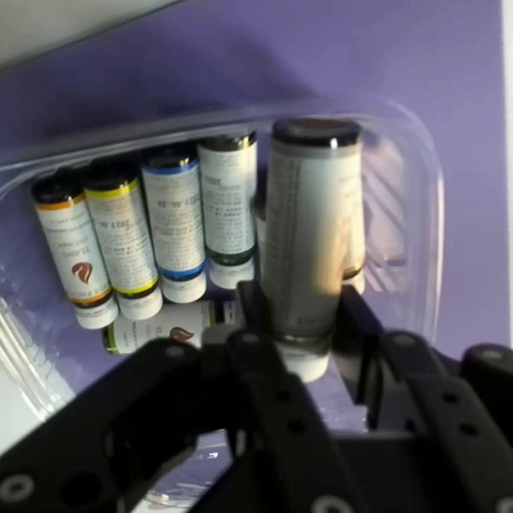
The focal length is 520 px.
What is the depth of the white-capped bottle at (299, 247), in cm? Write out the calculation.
Physical span ~ 2.4 cm
Opposite edges: (266, 245), (347, 251)
Span in pixels = sqrt((347 - 266)**2 + (251 - 245)**2) = 81 px
Depth = focal length * physical span / span in pixels = 520 * 2.4 / 81 = 15.4 cm
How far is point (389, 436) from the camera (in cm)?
9.7
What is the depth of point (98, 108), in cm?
22.5
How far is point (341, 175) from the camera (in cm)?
14.3
